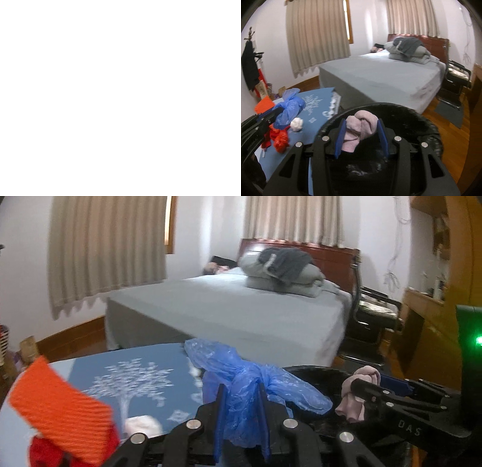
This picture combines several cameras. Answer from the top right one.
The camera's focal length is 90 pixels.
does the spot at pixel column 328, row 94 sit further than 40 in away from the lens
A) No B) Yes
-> A)
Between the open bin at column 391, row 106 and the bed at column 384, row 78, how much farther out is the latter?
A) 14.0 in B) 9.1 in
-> A)
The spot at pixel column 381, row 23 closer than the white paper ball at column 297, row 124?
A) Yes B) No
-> B)
